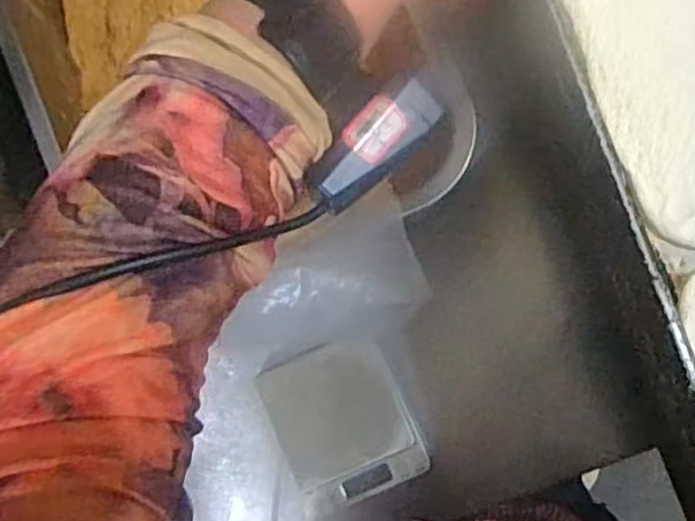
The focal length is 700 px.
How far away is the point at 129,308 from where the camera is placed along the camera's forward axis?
265 millimetres

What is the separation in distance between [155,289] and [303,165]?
0.271 feet

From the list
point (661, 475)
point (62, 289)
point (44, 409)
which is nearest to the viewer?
point (44, 409)

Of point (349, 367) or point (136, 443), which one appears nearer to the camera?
point (136, 443)

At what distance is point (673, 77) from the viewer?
0.37 metres

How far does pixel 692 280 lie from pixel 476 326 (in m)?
0.25

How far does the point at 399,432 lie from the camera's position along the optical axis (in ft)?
1.80

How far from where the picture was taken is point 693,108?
0.36 meters

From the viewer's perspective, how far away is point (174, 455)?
10.59 inches

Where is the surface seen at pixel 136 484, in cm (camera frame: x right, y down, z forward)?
(-7.3, 7.8, 24.5)

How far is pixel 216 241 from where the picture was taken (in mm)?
287

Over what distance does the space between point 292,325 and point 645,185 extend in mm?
303

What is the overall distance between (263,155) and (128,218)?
59 millimetres

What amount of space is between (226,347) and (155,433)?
302 mm

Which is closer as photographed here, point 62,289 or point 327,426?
point 62,289

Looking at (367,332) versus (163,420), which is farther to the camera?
(367,332)

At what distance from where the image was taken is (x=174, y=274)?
27.8cm

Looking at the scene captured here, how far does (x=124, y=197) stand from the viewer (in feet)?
0.88

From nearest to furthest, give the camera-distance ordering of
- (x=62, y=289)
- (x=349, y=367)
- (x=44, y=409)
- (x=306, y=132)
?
(x=44, y=409) < (x=62, y=289) < (x=306, y=132) < (x=349, y=367)

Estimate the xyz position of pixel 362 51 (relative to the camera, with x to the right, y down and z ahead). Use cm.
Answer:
(0.8, -9.2, 31.7)

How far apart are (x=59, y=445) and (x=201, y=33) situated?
0.16 meters

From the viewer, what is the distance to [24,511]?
0.22 meters

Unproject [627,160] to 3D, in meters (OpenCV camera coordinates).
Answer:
(0.148, -0.053, 0.363)
